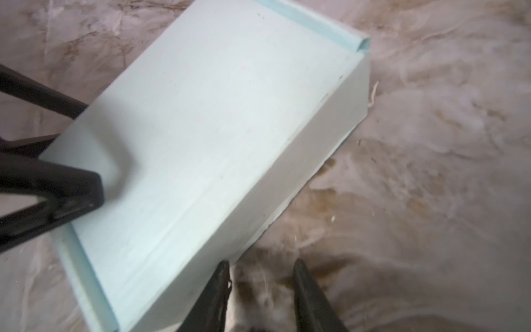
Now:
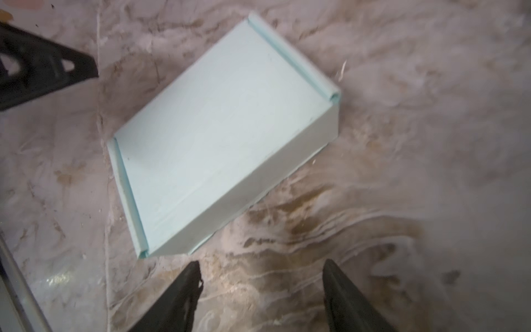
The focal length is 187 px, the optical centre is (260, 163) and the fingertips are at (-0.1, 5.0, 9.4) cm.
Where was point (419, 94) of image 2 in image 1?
[478, 140]
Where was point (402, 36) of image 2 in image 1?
[452, 58]
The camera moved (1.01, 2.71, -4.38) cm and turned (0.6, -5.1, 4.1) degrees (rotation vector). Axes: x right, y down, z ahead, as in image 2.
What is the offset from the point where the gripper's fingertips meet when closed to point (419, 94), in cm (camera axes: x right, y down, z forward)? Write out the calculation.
Same point in image 1: (478, 140)
Lens distortion: small
Corrected for the turn = (478, 140) rotated by (-0.6, 5.1, -4.1) degrees = (519, 121)
Disparity in x = 519 - 419 = 100 px
Pixels from centre = 519 - 260 = 259 px
Depth = (focal length · move right - pixels from centre · move ahead) / disparity = (187 · 1.01 - 259 · (-4.38)) / 100 = (188.87 - (-1134.42)) / 100 = 1323.29 / 100 = 13.2 cm
Right of the camera ≈ 11.2 cm
Down from the camera ≈ -4.6 cm
Offset = (right, down, depth) - fingertips = (11.2, -4.6, 13.2) - (-0.1, 5.0, 9.4) = (11.3, -9.6, 3.8) cm
Would closing now pinch that exact spot? no
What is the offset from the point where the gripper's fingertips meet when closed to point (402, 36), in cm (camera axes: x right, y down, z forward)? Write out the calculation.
Same point in image 1: (452, 58)
Lens distortion: small
Corrected for the turn = (452, 58) rotated by (-0.6, 5.1, -4.1) degrees = (479, 35)
Disparity in x = 479 - 402 = 77 px
Pixels from centre = 479 - 260 = 219 px
Depth = (focal length · move right - pixels from centre · move ahead) / disparity = (187 · 1.01 - 219 · (-4.38)) / 77 = (188.87 - (-959.22)) / 77 = 1148.09 / 77 = 14.9 cm
Right of the camera ≈ 11.3 cm
Down from the camera ≈ -9.5 cm
Offset = (right, down, depth) - fingertips = (11.3, -9.5, 14.9) - (-0.1, 5.0, 9.4) = (11.4, -14.5, 5.5) cm
Would closing now pinch that exact spot? no
